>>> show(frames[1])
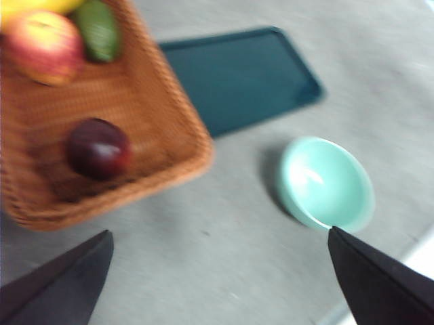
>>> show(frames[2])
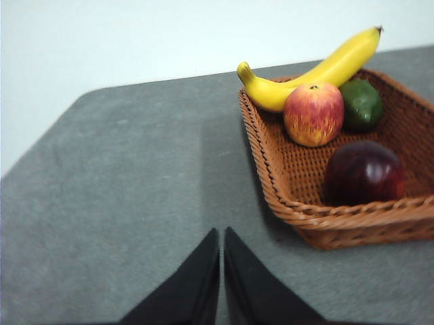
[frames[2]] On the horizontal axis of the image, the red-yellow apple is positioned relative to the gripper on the right.
